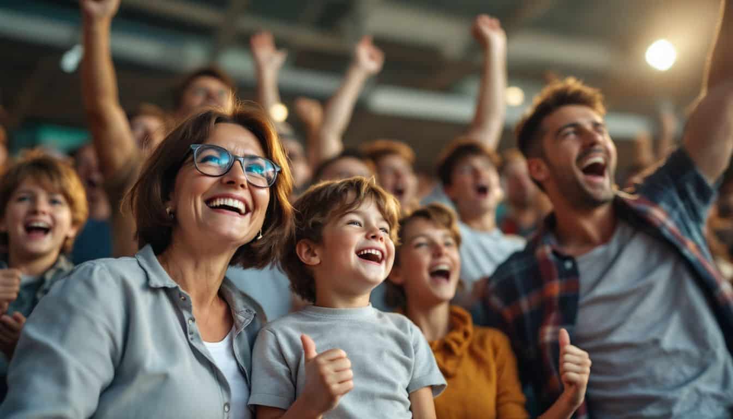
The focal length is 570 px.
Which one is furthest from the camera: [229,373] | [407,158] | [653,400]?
[407,158]

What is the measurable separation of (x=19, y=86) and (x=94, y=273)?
8.35 m

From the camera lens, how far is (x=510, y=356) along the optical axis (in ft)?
7.02

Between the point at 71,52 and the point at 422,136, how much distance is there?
5804mm

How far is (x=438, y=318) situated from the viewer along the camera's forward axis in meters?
2.15

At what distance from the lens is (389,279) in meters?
2.26

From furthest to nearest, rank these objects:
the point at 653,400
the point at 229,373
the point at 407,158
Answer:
the point at 407,158 > the point at 653,400 > the point at 229,373

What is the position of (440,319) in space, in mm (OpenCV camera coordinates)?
(279, 417, 2154)

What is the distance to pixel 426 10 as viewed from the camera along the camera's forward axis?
7988mm

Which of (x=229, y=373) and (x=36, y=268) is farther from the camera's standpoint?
(x=36, y=268)

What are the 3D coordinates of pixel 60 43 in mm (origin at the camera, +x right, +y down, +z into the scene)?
(-3571, -1934, 6664)

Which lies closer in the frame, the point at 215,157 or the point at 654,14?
the point at 215,157

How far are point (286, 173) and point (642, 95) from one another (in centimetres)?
993

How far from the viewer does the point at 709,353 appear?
204 cm

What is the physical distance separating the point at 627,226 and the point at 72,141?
31.1 ft

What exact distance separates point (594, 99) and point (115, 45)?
244 inches

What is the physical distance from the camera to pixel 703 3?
6871mm

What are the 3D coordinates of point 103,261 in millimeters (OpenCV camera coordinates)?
(-647, 127, 1402)

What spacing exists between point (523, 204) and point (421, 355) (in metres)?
2.99

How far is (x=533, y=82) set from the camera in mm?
10008

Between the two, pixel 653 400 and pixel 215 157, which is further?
pixel 653 400

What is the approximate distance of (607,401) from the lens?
2.10 metres

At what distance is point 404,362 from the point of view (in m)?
1.64
